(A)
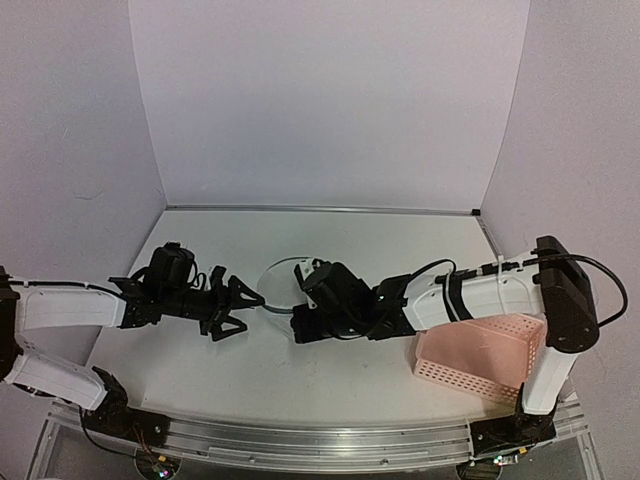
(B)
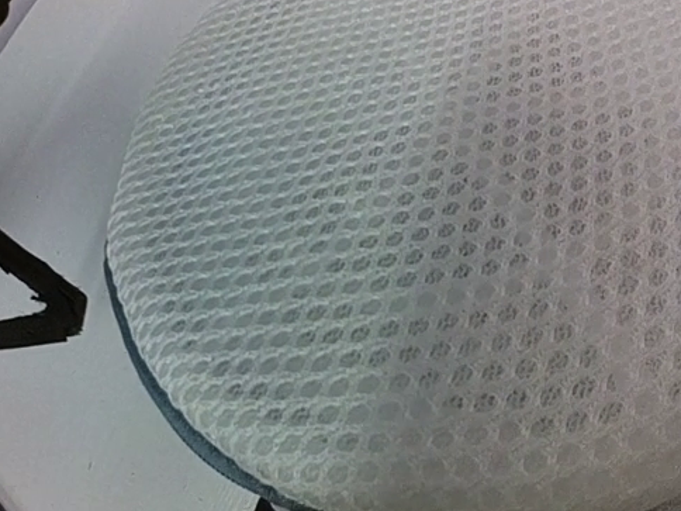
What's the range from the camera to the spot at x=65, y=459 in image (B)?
Approx. 23.1 centimetres.
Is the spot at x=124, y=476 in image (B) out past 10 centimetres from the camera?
Yes.
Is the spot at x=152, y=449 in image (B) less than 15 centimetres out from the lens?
No.
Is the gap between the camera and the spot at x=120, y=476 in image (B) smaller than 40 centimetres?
Yes.
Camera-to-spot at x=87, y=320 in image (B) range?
Approx. 25.2 centimetres.
